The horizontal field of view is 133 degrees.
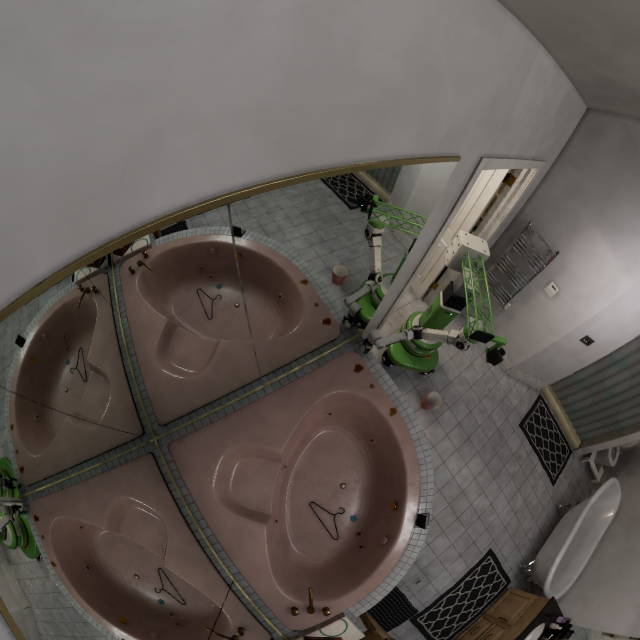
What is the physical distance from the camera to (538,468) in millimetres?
2255

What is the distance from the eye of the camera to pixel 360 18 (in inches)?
11.31

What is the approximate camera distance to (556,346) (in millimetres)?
2126

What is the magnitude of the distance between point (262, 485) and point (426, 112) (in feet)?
7.088

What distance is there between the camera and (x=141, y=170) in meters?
0.368

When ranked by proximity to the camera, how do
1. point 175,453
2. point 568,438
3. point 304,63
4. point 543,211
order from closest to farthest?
point 304,63 < point 175,453 < point 543,211 < point 568,438

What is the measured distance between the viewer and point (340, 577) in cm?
139.1

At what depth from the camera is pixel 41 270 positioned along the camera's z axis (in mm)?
352

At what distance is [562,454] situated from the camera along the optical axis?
2341 millimetres

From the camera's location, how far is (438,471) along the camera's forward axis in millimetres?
2216

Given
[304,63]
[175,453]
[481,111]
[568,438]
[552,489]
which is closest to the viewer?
[304,63]

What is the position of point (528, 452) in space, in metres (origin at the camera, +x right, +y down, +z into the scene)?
(2.493, 1.585, 2.353)

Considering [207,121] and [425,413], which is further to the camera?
[425,413]

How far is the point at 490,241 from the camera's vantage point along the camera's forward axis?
2222 mm

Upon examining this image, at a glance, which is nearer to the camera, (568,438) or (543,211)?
(543,211)

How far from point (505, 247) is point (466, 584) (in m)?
3.535

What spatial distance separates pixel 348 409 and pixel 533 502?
8.979ft

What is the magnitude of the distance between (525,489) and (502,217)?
2.967 metres

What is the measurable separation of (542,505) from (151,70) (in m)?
4.355

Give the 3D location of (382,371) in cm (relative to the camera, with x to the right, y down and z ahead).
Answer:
(48.4, 39.9, 206.9)

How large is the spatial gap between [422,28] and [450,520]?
3.250m

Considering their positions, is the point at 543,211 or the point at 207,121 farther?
the point at 543,211

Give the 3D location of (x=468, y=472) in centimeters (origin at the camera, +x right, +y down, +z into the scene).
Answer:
(151.5, 155.6, 222.3)
